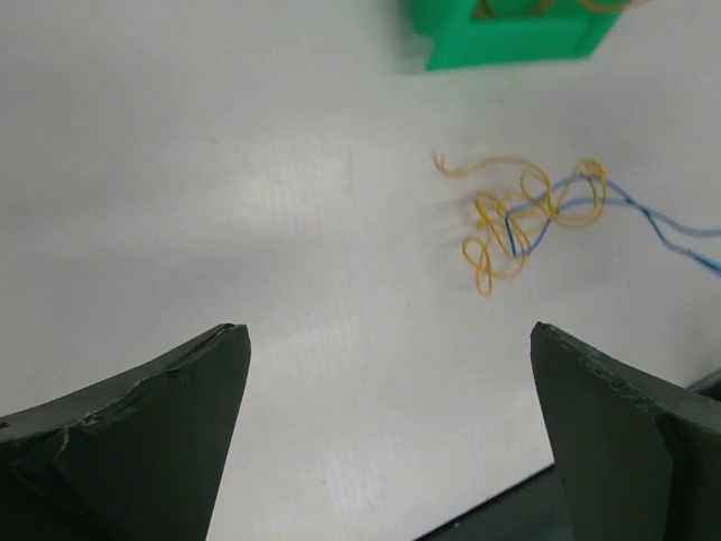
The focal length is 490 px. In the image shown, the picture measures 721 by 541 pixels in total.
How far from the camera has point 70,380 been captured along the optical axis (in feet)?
0.83

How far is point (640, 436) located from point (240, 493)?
0.27 m

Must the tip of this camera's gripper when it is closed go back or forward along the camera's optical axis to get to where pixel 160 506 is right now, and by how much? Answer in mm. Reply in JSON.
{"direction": "back", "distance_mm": 52}

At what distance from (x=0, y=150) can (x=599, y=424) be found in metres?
0.26

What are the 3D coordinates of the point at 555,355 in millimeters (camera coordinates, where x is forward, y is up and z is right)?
(123, -22, 51)

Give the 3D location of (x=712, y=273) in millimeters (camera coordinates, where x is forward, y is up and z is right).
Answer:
(446, -3, 340)

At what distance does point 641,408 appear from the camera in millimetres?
80

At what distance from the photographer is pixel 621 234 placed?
38.8 centimetres

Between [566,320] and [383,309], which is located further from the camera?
[566,320]

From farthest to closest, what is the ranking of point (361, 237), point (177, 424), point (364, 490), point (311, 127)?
point (364, 490) > point (361, 237) > point (311, 127) > point (177, 424)

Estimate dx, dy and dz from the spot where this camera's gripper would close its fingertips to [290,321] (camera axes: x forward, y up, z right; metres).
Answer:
(0.144, -0.010, -0.050)

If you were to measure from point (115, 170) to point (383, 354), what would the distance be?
18.5cm

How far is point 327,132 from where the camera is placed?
28.1cm

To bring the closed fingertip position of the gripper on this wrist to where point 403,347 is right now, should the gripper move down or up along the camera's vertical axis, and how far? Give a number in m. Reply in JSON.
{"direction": "down", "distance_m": 0.031}

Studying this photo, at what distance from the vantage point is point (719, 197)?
430 millimetres

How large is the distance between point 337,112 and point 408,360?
6.47 inches

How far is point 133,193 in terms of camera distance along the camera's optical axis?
0.25m

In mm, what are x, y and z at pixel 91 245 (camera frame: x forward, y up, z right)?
(246, 12, -130)

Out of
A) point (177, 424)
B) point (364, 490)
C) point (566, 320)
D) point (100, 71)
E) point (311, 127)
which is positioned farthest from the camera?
point (566, 320)

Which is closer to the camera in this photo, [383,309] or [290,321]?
[290,321]

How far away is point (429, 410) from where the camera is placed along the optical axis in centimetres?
34.3

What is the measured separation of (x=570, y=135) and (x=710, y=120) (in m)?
0.17

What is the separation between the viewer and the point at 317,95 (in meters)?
0.28

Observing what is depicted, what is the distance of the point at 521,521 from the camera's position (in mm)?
403

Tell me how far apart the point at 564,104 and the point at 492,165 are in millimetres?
76

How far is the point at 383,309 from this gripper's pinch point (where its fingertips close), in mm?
166

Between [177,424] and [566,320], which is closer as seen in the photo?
[177,424]
